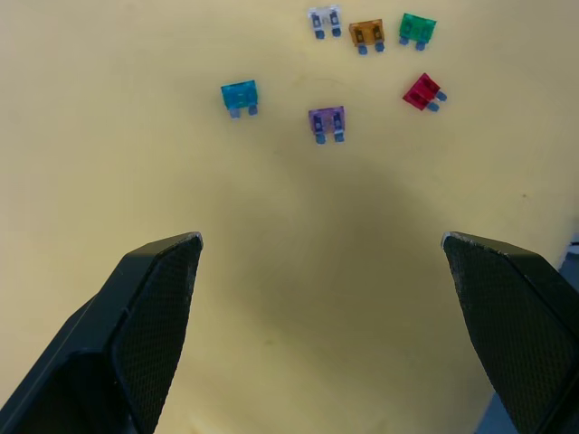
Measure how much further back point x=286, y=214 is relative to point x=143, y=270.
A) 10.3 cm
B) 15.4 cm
A
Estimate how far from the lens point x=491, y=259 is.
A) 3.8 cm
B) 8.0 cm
B
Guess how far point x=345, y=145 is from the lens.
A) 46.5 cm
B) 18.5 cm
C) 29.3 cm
B
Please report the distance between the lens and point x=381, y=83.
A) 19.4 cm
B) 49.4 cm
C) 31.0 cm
A
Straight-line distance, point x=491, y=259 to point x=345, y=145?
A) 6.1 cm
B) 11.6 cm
B
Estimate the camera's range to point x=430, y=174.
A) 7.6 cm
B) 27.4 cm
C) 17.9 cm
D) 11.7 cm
C
